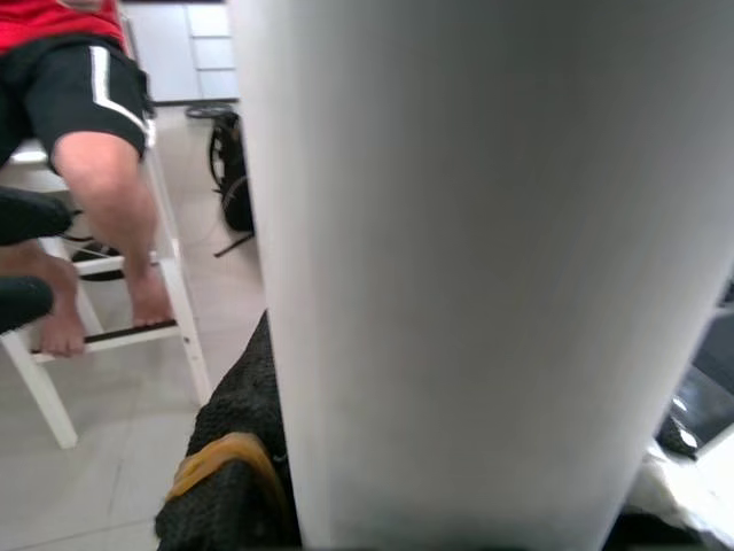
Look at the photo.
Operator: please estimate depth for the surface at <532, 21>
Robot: 6.2cm
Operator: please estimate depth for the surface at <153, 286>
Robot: 95.9cm
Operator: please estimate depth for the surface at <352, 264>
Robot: 7.9cm
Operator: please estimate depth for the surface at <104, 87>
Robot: 78.2cm
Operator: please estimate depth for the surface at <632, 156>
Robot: 6.7cm
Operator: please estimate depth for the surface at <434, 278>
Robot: 7.8cm
